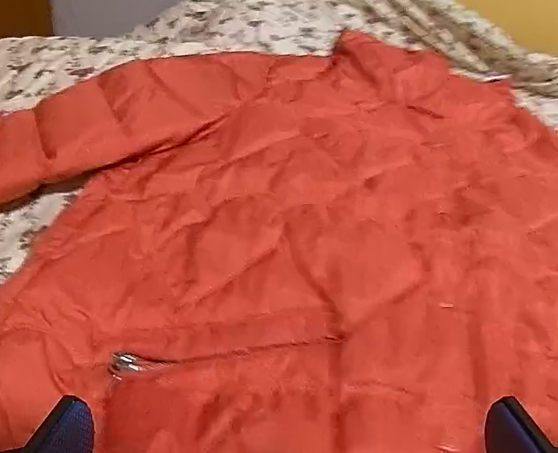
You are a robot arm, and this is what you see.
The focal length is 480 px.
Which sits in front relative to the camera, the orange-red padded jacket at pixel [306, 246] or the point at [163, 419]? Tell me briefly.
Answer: Closer: the point at [163, 419]
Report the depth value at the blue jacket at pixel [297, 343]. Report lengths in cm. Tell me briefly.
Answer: This image doesn't seem to have a blue jacket in it.
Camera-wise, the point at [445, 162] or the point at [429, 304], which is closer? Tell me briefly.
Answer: The point at [429, 304] is in front.
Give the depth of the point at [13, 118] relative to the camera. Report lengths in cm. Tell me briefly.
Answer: Somewhere near 39.5 cm.
